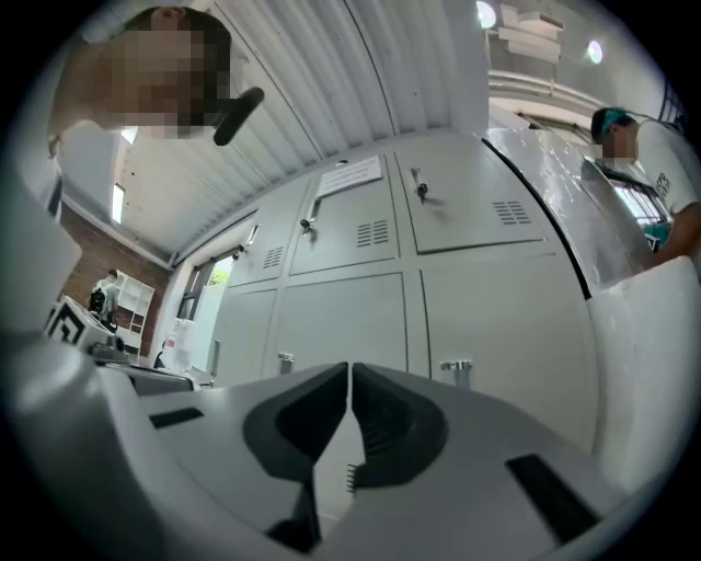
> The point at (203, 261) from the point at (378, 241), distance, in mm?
3781 millimetres
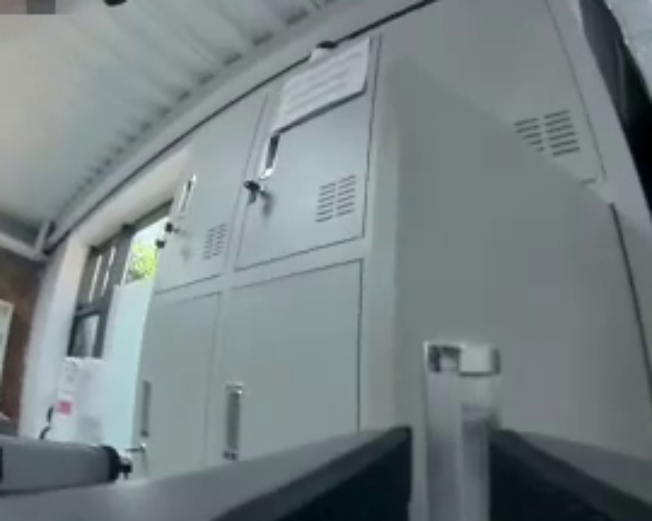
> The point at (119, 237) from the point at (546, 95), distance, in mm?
3780 millimetres
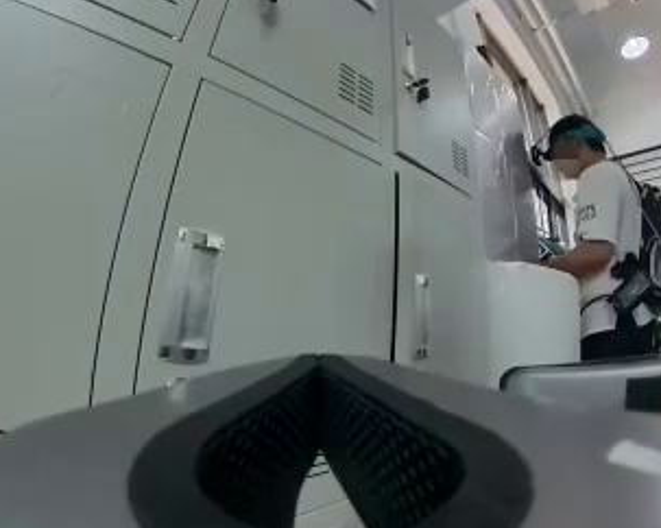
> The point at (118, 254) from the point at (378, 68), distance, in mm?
449 millimetres
